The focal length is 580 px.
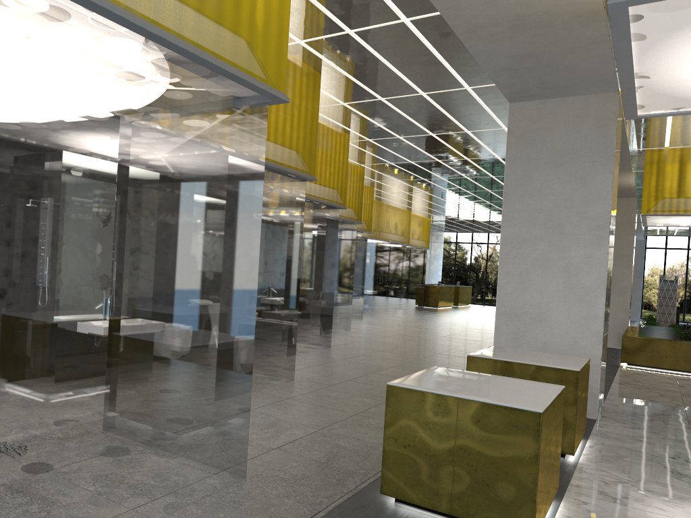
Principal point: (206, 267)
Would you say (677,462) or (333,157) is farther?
(333,157)

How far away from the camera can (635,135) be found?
1407 cm

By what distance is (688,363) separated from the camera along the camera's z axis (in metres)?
15.0

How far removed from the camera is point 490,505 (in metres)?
4.86

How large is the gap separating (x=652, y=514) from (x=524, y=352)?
120 inches

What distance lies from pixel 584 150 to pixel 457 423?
7.01m

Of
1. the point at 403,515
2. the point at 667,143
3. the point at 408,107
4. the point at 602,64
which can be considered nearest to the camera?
the point at 403,515

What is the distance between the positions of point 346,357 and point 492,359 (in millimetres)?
6842

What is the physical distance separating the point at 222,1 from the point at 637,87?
416 cm

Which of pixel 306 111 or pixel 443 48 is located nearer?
pixel 443 48

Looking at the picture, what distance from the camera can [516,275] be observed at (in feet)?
33.4

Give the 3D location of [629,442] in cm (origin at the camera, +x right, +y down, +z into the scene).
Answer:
(601, 248, 817)

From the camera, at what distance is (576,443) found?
7.20m

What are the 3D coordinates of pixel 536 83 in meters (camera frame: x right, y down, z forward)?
(5.30, -2.95, 9.21)

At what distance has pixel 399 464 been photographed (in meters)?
5.34

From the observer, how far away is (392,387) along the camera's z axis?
540 centimetres

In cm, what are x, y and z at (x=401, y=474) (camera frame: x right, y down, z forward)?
(180, 191, 533)

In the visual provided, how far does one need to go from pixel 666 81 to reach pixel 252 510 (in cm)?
556

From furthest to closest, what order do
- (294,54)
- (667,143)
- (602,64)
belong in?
1. (667,143)
2. (294,54)
3. (602,64)

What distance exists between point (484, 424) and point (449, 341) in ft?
51.1

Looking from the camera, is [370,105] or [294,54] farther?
[370,105]

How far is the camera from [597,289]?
9464mm

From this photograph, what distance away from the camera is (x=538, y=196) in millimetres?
10022
